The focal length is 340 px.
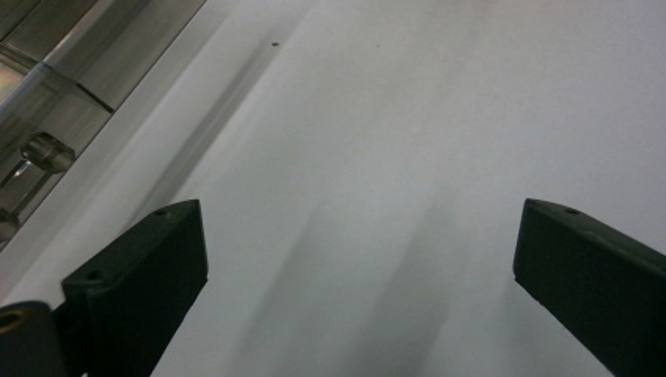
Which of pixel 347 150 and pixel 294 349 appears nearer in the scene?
pixel 294 349

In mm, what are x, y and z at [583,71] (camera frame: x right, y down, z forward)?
(112, -53, 151)

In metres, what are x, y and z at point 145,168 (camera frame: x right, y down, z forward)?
(-0.086, -0.009, 0.156)

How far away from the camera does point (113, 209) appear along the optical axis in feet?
0.492

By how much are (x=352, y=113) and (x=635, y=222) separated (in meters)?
0.117

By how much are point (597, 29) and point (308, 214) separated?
0.160 metres

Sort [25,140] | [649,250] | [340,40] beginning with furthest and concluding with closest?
[340,40] → [25,140] → [649,250]

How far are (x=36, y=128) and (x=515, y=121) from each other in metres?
0.175

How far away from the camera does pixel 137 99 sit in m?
0.171

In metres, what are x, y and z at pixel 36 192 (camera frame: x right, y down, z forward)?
(-0.091, 0.001, 0.104)

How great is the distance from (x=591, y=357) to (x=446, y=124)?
9.8 cm

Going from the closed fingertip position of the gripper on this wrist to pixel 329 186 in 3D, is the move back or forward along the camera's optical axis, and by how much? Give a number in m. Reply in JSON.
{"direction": "forward", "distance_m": 0.030}

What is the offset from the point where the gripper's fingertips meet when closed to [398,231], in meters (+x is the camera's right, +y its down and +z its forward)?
(0.016, 0.009, 0.020)

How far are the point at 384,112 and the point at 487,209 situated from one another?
0.198ft

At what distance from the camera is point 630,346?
0.207 feet

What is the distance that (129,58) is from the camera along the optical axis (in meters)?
0.182

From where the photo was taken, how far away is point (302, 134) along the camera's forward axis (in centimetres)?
15.4

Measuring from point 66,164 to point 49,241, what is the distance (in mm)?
64

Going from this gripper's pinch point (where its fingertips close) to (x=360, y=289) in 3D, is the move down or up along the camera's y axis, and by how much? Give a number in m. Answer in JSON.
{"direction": "down", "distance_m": 0.030}

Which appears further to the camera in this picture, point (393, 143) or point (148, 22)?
point (148, 22)

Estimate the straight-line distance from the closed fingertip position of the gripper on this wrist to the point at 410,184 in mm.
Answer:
36

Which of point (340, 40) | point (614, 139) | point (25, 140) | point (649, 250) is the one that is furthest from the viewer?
point (340, 40)

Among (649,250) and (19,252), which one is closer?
(649,250)

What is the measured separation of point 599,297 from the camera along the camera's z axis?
69 mm

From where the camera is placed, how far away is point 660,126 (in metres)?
0.139

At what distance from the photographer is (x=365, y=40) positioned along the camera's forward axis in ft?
0.557

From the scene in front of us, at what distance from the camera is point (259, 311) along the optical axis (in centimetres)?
12.8
